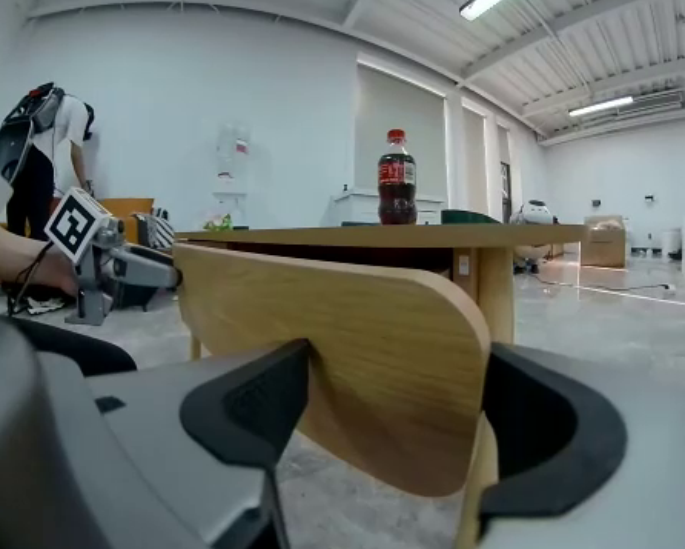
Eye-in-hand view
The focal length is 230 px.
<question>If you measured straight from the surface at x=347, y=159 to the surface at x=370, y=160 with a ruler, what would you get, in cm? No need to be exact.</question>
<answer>About 37 cm.</answer>
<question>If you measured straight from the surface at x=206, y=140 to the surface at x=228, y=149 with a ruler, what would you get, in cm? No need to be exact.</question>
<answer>About 37 cm.</answer>
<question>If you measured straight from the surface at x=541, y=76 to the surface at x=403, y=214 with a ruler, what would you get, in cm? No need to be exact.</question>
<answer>About 433 cm.</answer>
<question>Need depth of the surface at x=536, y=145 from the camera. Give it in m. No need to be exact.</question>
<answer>Roughly 3.44 m.</answer>
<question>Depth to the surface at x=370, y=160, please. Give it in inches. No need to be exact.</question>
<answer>Its depth is about 95 in.</answer>
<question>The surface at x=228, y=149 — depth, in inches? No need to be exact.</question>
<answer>The depth is 63 in.</answer>
